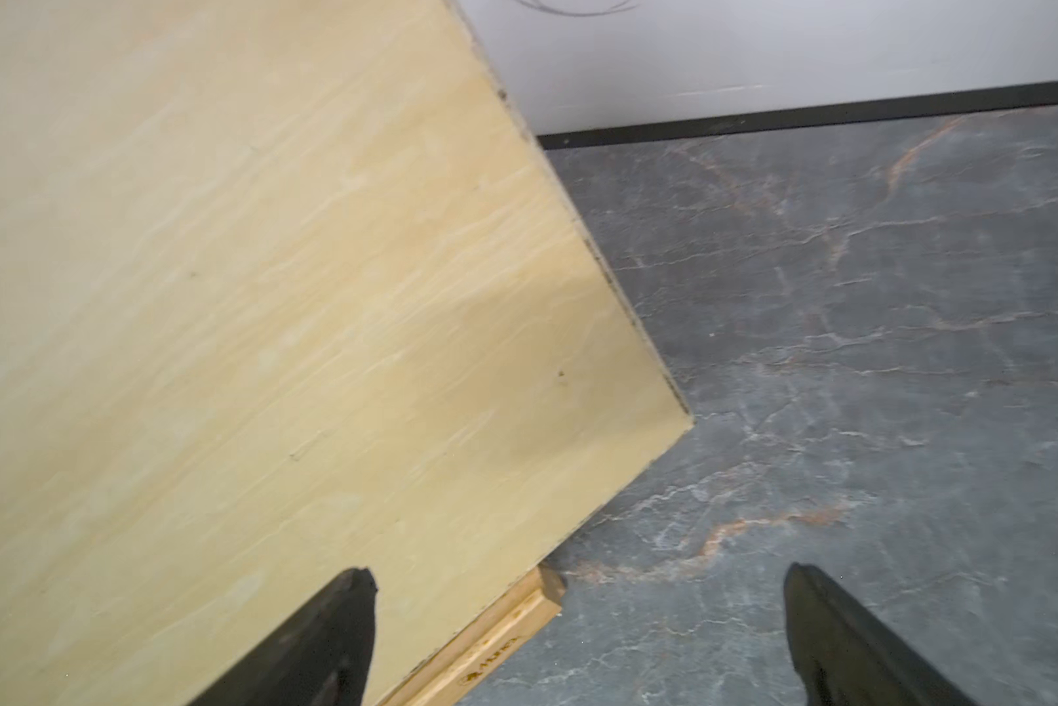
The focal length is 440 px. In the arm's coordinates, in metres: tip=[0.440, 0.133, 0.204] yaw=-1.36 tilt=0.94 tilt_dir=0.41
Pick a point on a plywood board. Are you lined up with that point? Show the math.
Plywood board: at (312, 360)
Spot straight below the gripper: (666, 577)
Offset right in the picture ≈ -0.094 m
Offset up in the picture ≈ 0.061 m
Picture right, in the arm's axes = (cos(yaw), sin(yaw)) = (cos(-1.36), sin(-1.36)) = (0.209, -0.978)
Picture up, in the arm's axes = (-sin(yaw), cos(yaw)) = (0.978, 0.209)
Move = offset right × picture right + offset up × picture up = -0.094 × (0.209, -0.978) + 0.061 × (0.978, 0.209) = (0.040, 0.105) m
Target = tip + move = (0.440, 0.133) + (0.040, 0.105) = (0.480, 0.238) m
Length of the move = √(0.040² + 0.105²) = 0.112 m
Lined up (within 0.02 m)? 0.112 ≥ 0.02, so no
